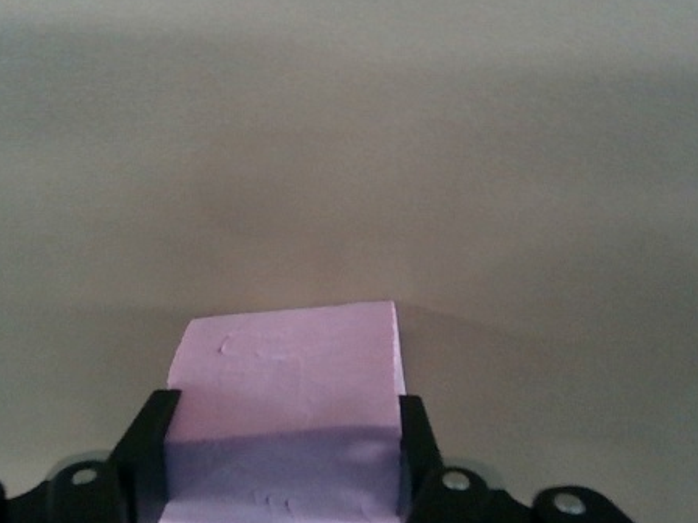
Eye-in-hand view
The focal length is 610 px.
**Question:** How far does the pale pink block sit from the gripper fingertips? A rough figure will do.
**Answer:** Close to 32 mm.

